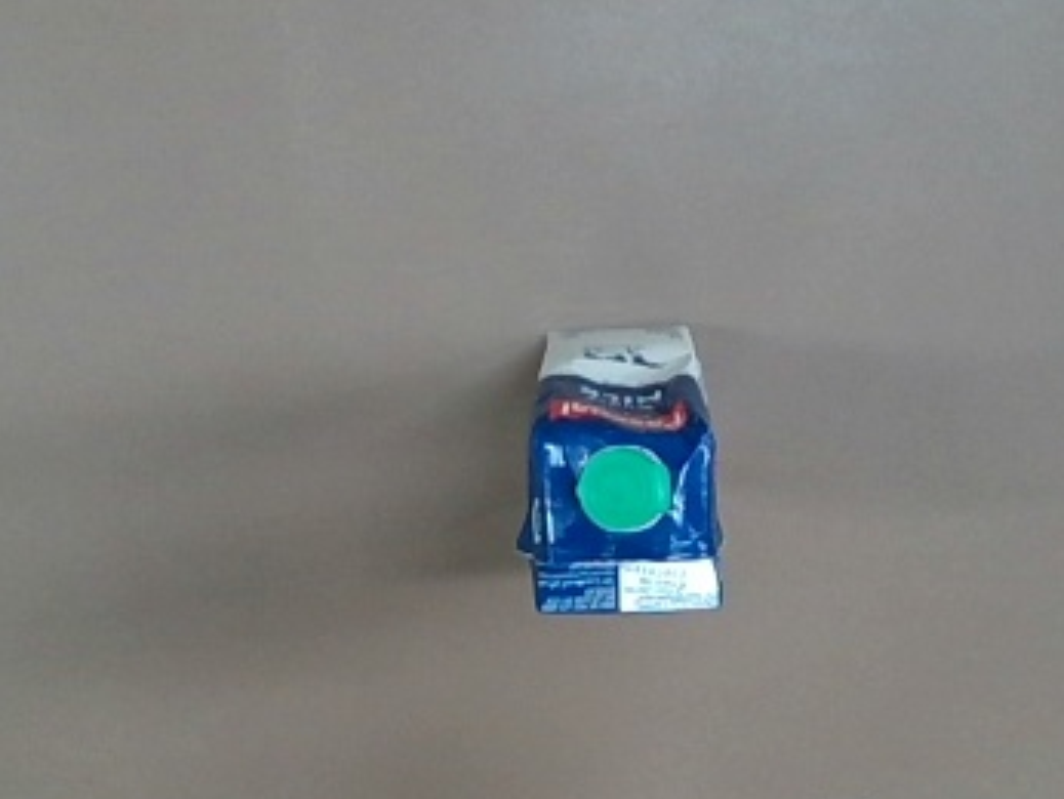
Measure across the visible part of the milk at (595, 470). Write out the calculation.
Actual size ~ 6.9 cm
Opposite edges: (530, 470), (711, 470)
Size in pixels = 711 - 530 = 181 px
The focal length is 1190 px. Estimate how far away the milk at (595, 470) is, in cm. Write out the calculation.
Distance = focal length * actual size / size in pixels = 1190 * 6.9 / 181 = 45.4 cm
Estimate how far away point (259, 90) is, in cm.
61.8
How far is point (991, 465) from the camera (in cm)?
64.4
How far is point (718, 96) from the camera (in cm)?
61.1
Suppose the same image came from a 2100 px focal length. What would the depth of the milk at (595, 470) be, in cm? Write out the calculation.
Distance = focal length * actual size / size in pixels = 2100 * 6.9 / 181 = 80.1 cm
